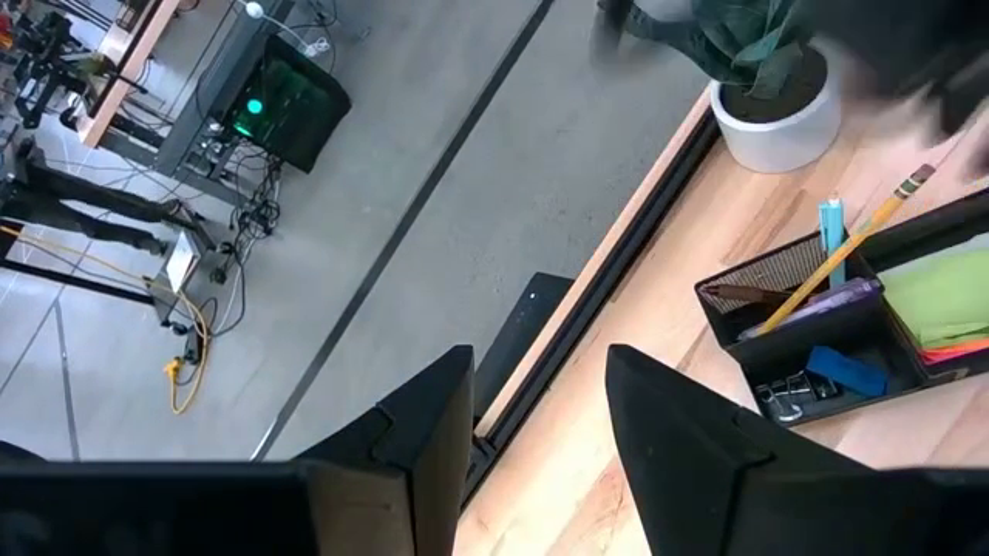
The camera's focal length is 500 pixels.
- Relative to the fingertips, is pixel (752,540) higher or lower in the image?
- lower
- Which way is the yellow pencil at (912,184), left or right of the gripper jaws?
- right
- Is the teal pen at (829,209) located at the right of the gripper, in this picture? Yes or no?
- yes
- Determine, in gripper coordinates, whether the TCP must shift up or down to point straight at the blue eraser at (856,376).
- down
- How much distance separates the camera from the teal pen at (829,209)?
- 315 mm
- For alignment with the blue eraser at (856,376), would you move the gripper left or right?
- right
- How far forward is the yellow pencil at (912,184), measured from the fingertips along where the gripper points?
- 190 mm
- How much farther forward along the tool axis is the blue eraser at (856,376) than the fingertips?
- 225 mm
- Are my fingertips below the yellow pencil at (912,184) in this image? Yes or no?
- yes
